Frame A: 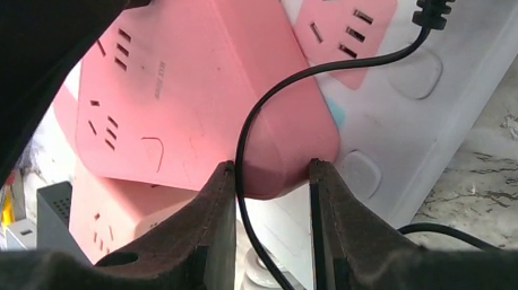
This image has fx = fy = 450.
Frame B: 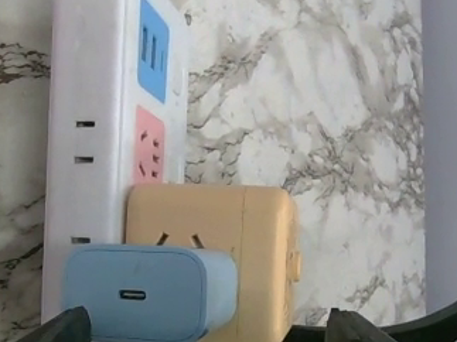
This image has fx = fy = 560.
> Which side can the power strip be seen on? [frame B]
left
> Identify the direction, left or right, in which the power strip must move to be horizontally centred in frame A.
left
